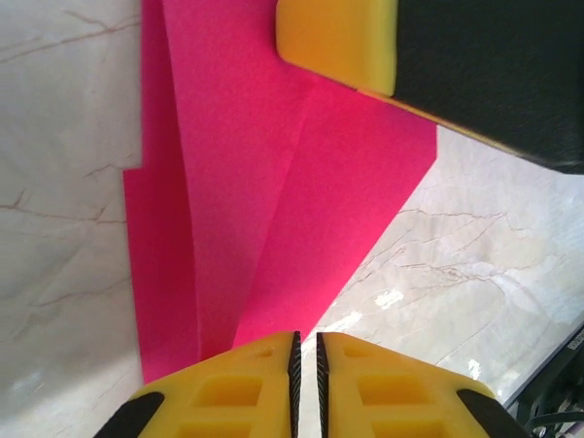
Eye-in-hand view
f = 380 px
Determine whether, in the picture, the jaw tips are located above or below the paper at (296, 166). below
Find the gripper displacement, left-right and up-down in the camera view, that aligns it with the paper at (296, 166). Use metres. left: 0.003 meters and up: 0.034 meters
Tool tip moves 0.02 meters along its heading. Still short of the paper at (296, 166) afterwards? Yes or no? yes
